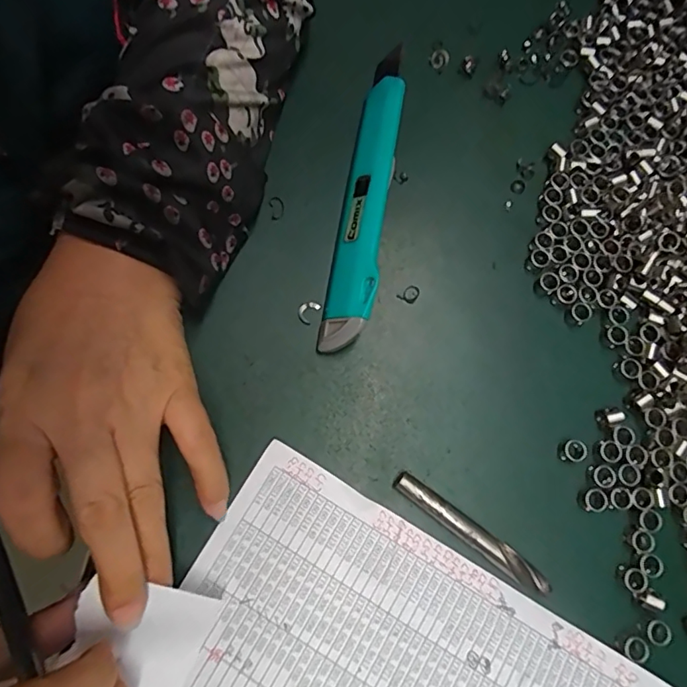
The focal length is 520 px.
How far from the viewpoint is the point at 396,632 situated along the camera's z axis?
0.736 ft

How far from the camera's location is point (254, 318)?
0.836 ft

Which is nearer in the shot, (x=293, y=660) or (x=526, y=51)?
(x=293, y=660)

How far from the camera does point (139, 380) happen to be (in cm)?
20.4

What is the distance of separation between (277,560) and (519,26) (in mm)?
324

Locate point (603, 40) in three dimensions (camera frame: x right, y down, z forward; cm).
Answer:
(15.0, -17.5, 29.7)

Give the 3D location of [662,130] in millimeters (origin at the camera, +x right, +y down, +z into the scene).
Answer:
(176, -117, 285)

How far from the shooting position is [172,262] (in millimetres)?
220

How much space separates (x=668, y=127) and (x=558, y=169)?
2.74 inches

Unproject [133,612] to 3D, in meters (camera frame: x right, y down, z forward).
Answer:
(-0.079, 0.101, 0.195)

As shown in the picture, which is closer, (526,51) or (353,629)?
(353,629)

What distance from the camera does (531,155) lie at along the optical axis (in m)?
0.282

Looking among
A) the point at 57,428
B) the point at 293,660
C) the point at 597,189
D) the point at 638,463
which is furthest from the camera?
the point at 597,189

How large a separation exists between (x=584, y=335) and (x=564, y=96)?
143 millimetres

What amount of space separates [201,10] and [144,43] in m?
0.029

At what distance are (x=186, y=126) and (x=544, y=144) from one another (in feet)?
0.626

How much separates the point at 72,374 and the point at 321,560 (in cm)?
12.9

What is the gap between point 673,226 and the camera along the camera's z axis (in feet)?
0.883

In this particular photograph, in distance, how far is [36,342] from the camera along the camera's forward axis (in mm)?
198

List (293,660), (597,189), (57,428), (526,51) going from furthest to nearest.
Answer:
(526,51)
(597,189)
(293,660)
(57,428)

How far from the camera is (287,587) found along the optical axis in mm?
226

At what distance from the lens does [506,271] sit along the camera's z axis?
27.0 cm

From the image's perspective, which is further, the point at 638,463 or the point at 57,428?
the point at 638,463
